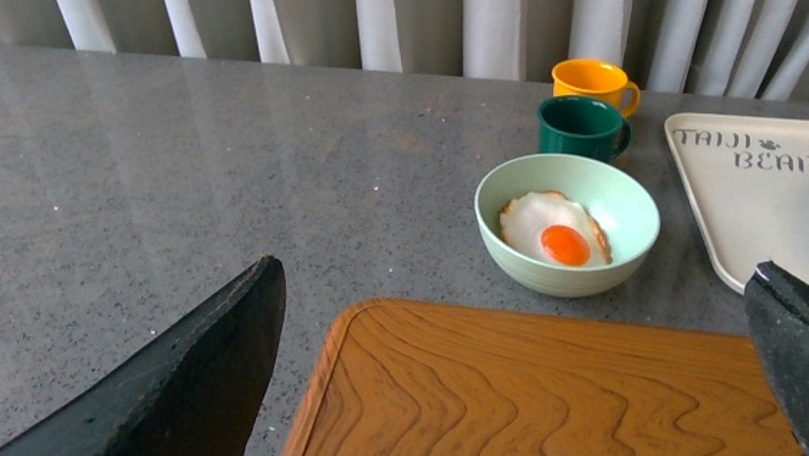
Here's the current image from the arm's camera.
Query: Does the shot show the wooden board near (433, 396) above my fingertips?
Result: no
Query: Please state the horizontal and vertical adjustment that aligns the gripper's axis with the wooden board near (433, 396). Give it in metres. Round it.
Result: 0.02 to the left, 0.21 down
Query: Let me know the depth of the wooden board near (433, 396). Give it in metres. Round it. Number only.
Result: 0.33
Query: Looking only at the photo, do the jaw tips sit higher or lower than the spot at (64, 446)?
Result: higher
